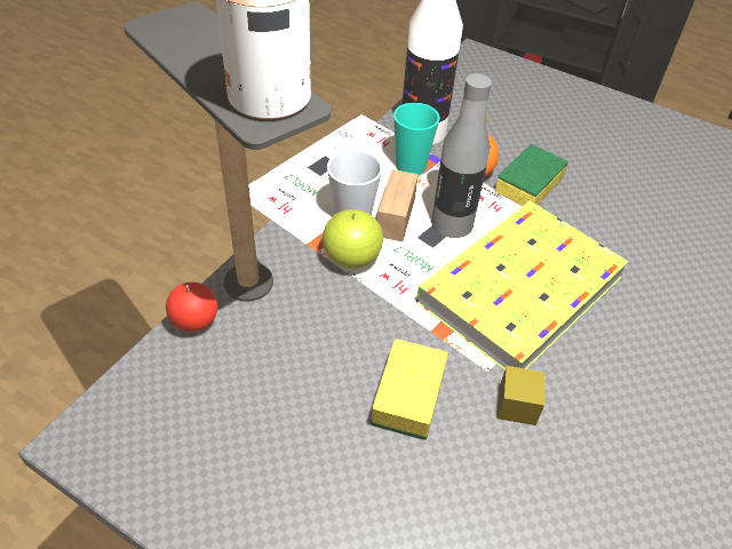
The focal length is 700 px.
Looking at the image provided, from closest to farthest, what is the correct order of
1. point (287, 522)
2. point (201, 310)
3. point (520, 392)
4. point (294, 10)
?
point (294, 10), point (287, 522), point (520, 392), point (201, 310)

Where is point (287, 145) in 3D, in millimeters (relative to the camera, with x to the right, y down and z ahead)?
(-242, -398, 2157)

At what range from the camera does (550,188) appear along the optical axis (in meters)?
1.033

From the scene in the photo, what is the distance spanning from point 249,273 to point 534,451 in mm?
395

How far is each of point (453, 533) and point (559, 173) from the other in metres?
0.567

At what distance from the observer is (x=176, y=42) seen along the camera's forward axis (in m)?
0.685

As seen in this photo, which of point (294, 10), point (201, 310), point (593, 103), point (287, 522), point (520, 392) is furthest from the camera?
point (593, 103)

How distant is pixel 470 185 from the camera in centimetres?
90.0

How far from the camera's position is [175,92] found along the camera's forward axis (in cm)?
232.2

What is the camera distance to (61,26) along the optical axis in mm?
2567

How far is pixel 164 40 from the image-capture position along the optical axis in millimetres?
687

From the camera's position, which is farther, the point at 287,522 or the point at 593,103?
the point at 593,103

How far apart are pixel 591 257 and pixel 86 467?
2.138 ft

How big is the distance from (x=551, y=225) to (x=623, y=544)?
0.420 metres

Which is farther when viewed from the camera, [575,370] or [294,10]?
[575,370]

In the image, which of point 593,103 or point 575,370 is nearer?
point 575,370

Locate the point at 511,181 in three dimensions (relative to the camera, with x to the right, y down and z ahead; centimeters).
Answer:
(21.0, -13.4, 100.5)

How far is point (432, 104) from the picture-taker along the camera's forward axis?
1051mm

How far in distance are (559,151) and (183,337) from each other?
2.143 ft

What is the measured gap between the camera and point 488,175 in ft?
3.491

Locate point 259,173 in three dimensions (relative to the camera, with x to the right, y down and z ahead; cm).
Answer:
(-31.6, -29.9, 206.5)

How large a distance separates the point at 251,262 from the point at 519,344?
33.6cm

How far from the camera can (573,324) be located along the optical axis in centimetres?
87.7
